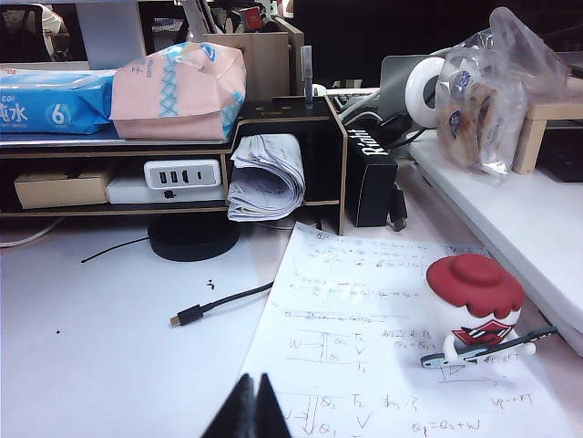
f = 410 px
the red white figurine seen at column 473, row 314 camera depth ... 27 cm
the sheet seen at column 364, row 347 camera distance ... 32 cm
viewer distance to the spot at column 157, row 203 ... 45 cm
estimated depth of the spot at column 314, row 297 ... 38 cm
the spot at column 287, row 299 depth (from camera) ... 38 cm
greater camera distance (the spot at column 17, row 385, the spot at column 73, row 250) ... the spot at column 73, row 250
